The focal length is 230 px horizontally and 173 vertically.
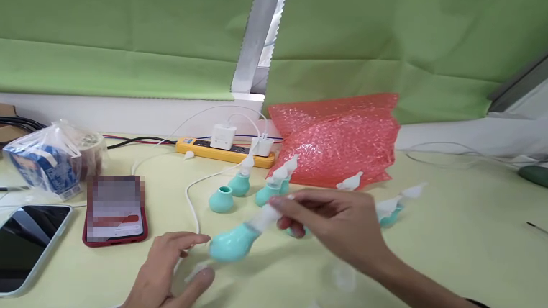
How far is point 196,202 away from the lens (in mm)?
348

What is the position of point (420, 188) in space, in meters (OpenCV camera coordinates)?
(0.188, 0.068, 0.387)

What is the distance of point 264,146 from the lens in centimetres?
49.9

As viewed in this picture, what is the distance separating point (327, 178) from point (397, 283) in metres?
0.29

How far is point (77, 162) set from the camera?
26.6 centimetres

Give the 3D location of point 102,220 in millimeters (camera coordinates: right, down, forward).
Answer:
(-222, 113, 242)

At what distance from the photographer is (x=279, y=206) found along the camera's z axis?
0.20 metres

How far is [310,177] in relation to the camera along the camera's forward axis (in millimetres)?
475

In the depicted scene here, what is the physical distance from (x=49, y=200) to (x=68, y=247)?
0.12 metres

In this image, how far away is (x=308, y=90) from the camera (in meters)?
0.59

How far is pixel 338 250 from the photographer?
0.18 metres

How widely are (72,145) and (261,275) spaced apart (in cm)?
32.9

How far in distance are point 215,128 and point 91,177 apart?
0.27 meters

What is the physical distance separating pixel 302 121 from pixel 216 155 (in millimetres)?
195

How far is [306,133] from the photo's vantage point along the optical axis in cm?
49.9

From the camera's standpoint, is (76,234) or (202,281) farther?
(76,234)

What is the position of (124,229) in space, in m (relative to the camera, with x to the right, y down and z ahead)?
(-0.185, 0.125, 0.240)

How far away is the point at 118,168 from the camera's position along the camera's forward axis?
14.72 inches

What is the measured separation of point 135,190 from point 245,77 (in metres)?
0.45
